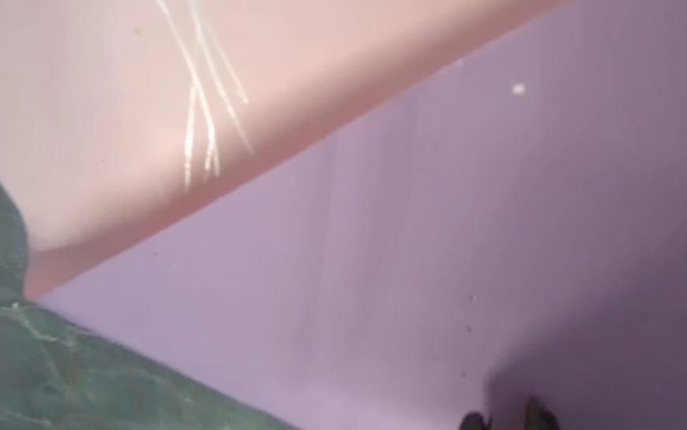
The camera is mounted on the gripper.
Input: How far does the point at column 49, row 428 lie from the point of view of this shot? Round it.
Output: It's roughly 22 centimetres from the lens.
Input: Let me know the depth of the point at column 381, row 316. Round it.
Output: The depth is 10 centimetres.
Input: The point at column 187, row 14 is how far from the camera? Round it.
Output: About 8 centimetres.
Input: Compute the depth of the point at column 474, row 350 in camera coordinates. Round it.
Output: It's about 9 centimetres away.
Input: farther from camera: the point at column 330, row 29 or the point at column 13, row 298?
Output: That's the point at column 13, row 298.
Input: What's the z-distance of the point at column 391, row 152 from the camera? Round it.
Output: That's 8 centimetres.
